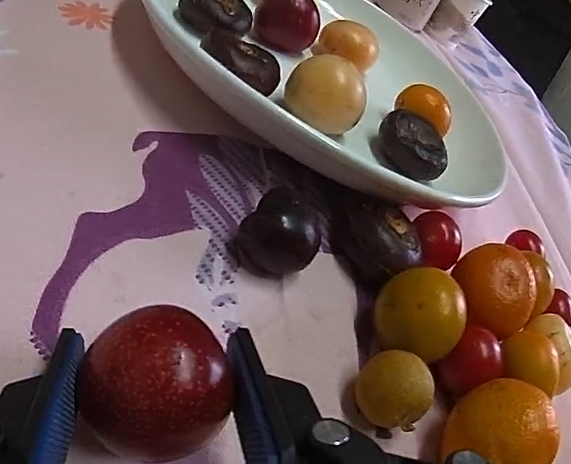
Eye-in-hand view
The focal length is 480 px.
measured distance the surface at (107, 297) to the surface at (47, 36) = 5.9 in.
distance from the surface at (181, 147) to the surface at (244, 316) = 3.2 in.
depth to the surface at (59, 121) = 6.8 in.
